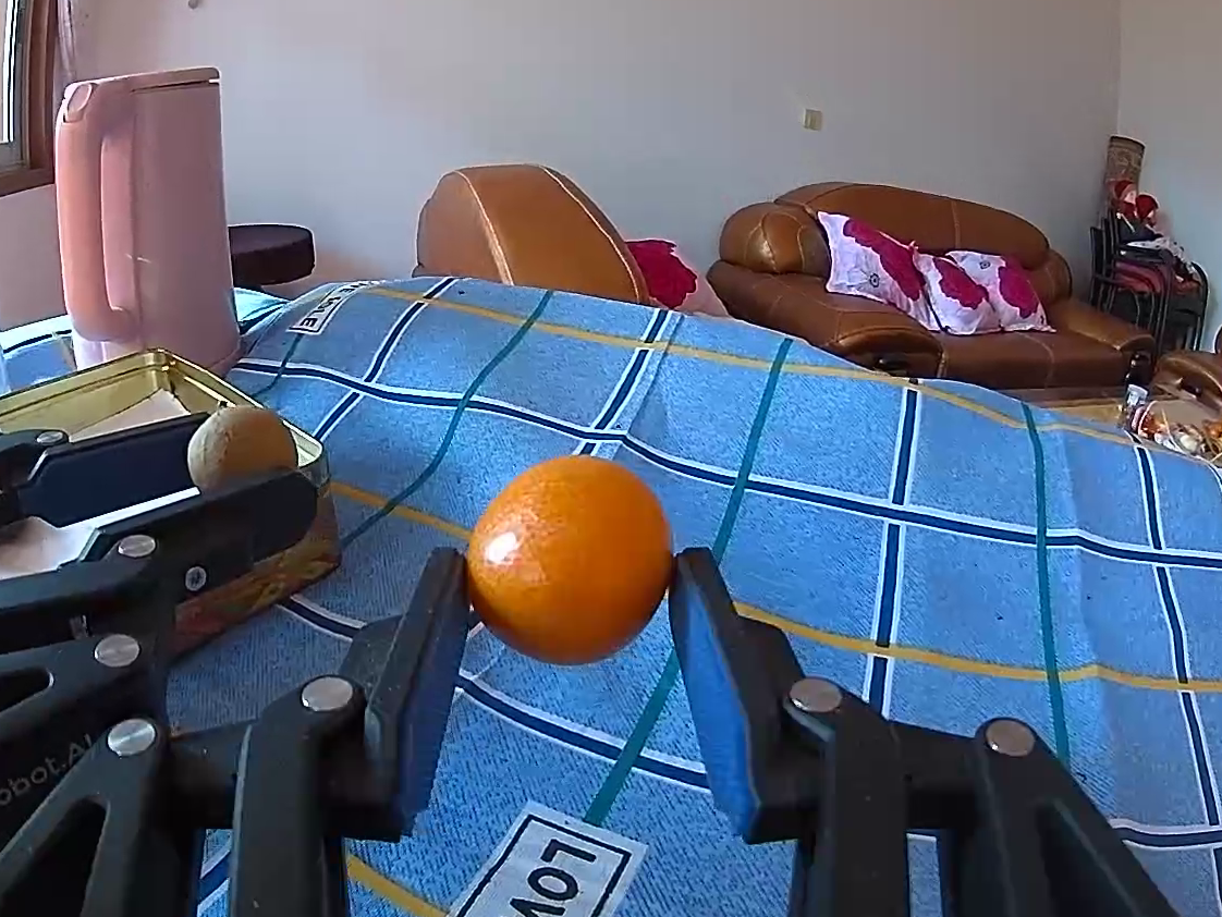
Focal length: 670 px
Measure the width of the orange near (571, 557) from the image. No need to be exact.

3 centimetres.

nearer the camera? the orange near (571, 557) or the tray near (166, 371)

The orange.

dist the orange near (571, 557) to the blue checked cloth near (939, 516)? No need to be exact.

25 centimetres.

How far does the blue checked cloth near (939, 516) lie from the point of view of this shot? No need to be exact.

28 centimetres.

